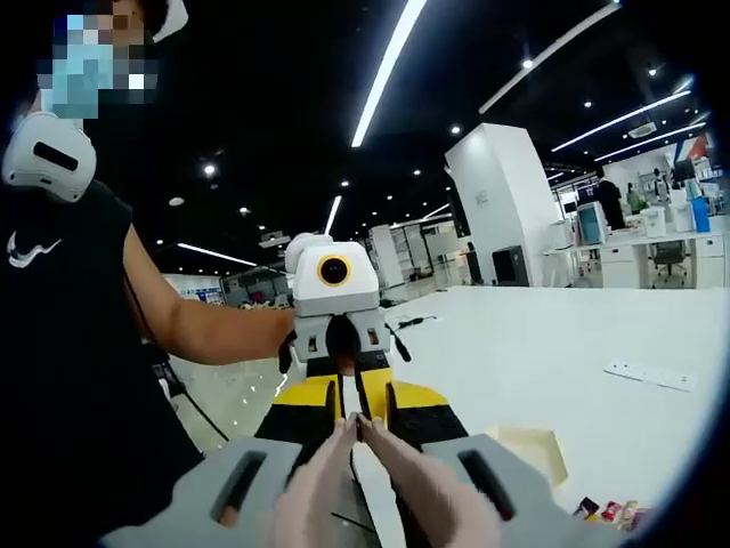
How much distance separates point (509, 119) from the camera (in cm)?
248.1

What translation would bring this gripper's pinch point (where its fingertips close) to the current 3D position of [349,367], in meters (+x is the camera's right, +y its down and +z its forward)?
(-0.023, 0.034, 0.099)

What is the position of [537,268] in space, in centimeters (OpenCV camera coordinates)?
(216.3, -9.2, 238.1)

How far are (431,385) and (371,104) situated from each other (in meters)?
2.149

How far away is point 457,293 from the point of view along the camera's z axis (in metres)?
1.647

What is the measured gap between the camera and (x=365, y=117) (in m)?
1.934

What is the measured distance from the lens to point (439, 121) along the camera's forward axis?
8.548ft

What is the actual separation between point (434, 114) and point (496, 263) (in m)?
2.028

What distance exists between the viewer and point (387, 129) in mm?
2690

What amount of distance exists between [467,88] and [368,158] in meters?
1.826

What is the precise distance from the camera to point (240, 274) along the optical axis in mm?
5762

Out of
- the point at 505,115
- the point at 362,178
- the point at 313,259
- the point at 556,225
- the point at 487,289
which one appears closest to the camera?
the point at 313,259

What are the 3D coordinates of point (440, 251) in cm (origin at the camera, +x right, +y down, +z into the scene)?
(187.4, -58.3, 546.8)

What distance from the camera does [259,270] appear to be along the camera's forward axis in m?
5.831

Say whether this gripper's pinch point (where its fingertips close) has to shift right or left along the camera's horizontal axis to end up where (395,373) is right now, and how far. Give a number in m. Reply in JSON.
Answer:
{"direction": "right", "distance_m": 0.101}

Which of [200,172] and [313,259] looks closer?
[313,259]

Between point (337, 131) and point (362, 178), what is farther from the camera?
point (362, 178)

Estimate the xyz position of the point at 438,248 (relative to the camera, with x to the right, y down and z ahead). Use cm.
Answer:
(182.0, -66.4, 547.5)

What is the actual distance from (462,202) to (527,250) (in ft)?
4.324

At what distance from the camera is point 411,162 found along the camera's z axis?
12.028ft

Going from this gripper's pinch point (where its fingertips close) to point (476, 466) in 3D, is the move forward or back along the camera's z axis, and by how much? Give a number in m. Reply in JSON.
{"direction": "back", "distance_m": 0.083}

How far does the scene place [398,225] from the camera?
225.78 inches

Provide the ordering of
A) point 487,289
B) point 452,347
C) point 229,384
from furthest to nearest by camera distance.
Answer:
point 229,384 > point 487,289 > point 452,347

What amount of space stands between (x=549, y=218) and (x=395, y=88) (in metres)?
2.538

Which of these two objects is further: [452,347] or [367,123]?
[367,123]

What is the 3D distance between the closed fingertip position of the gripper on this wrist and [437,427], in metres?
0.062

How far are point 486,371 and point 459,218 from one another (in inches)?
134.94
